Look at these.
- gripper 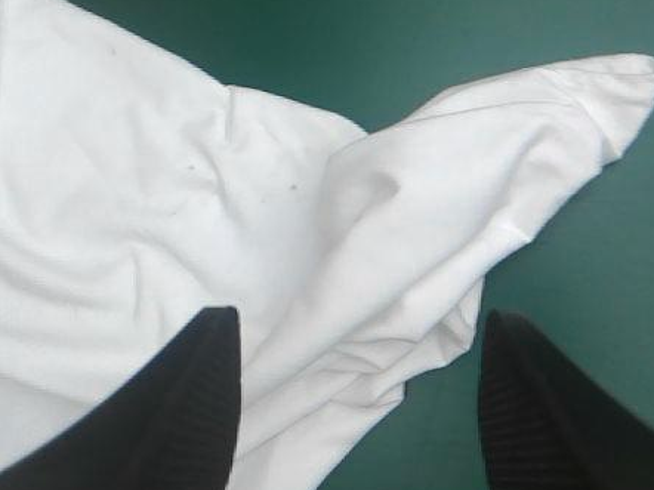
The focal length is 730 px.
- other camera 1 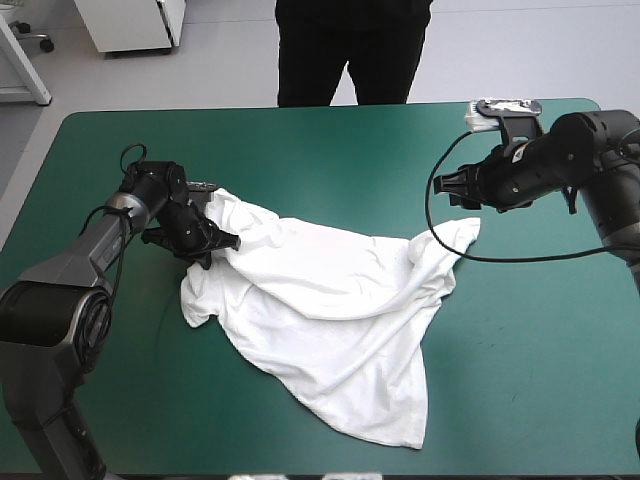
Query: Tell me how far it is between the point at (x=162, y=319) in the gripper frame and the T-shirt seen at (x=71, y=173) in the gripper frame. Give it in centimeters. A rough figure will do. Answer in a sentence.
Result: The distance of the point at (x=162, y=319) in the gripper frame from the T-shirt seen at (x=71, y=173) in the gripper frame is about 9 cm.
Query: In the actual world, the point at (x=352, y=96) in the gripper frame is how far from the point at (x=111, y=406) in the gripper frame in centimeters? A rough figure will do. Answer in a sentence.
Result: The vector from the point at (x=352, y=96) in the gripper frame to the point at (x=111, y=406) in the gripper frame has a length of 28 cm.
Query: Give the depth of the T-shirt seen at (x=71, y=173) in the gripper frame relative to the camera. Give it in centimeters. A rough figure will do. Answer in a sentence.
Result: From the lens, the T-shirt seen at (x=71, y=173) in the gripper frame is about 39 cm away.
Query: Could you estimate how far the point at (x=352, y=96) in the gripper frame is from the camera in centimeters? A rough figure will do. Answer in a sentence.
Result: Measured from the camera, the point at (x=352, y=96) in the gripper frame is 35 cm away.
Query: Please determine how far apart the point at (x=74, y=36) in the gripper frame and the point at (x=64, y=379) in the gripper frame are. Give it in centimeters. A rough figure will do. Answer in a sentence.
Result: The vector from the point at (x=74, y=36) in the gripper frame to the point at (x=64, y=379) in the gripper frame has a length of 18 cm.
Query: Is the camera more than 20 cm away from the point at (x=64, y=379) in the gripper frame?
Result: Yes
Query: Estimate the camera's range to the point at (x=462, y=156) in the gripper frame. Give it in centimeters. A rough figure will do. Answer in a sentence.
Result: The distance between the lens and the point at (x=462, y=156) in the gripper frame is 33 cm.
